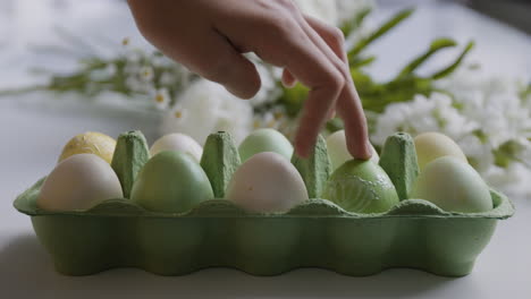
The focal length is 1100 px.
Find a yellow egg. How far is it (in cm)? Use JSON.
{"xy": [90, 146], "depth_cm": 65.9}
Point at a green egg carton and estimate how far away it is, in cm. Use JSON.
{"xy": [262, 236], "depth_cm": 59.1}
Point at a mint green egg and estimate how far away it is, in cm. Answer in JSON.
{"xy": [453, 186], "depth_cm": 59.3}
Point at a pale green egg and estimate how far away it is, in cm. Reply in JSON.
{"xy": [171, 184], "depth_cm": 59.4}
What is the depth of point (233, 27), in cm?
55.1
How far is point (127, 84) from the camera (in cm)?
93.4
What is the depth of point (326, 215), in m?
0.58
